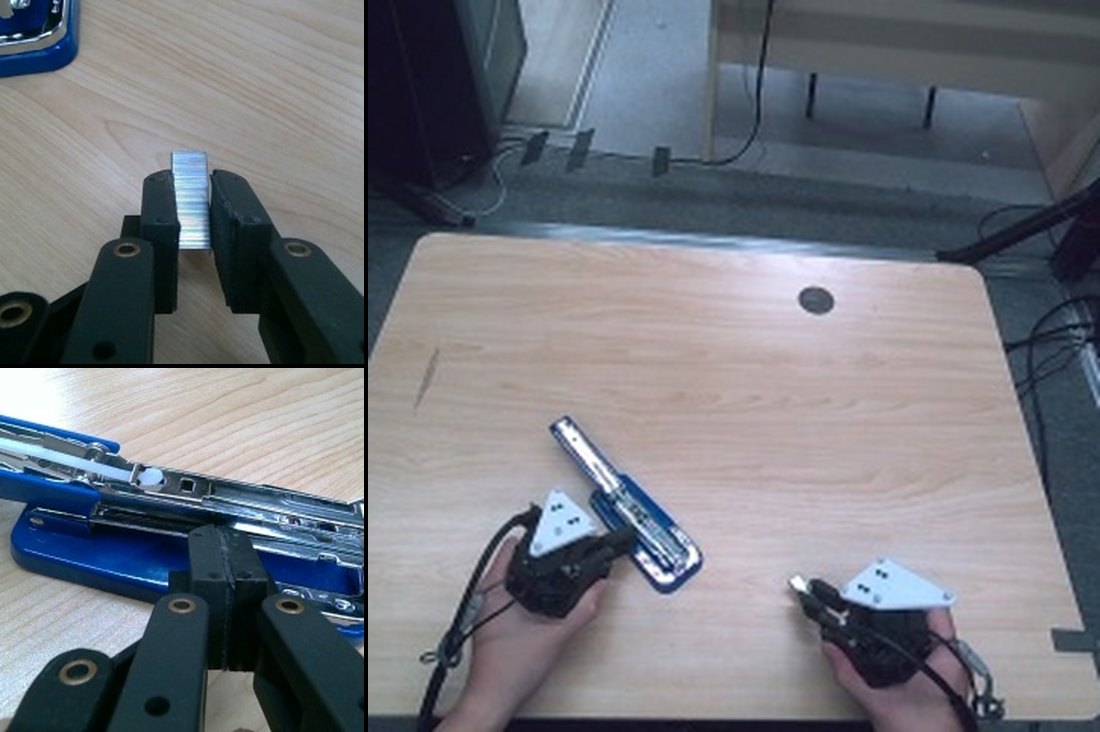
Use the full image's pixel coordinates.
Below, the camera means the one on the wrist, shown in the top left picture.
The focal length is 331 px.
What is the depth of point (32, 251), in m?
0.123
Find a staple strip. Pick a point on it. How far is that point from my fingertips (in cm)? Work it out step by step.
Where the fingertips would meet: pixel (192, 200), depth ≈ 11.2 cm
Staple strip: pixel (191, 199), depth ≈ 9.4 cm
Ahead = object depth - fingertip depth = 9.4 - 11.2 = -1.8 cm
Right of the fingertips ≈ -0.2 cm
Down from the fingertips ≈ -0.1 cm
Distance = √(ahead² + right² + down²) = √((-1.8)² + (-0.2)² + (-0.1)²) = 1.8 cm
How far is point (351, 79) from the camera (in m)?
0.155
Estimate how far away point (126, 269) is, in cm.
6.4
